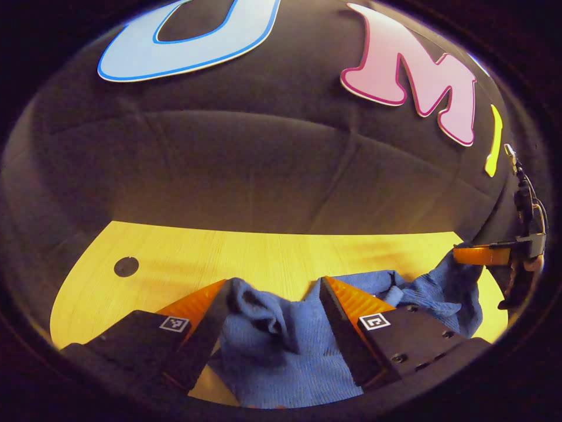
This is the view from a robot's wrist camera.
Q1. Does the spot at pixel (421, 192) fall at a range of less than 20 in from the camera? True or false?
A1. True.

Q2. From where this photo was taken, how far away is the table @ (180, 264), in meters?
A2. Approximately 0.313 m.

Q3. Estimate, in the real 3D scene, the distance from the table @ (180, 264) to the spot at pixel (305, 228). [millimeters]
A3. Approximately 275 mm.

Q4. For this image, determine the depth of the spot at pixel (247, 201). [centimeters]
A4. Approximately 33.6 cm.

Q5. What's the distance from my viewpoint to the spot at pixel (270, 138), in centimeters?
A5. Approximately 24.2 cm.

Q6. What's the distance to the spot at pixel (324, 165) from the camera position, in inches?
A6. Approximately 11.1 in.

